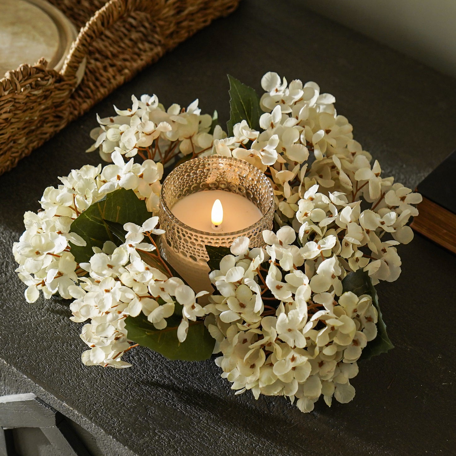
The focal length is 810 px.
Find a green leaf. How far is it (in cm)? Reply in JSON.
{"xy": [169, 338], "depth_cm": 63.4}
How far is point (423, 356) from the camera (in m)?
0.742
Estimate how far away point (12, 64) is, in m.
0.907
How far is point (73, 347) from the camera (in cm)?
73.4
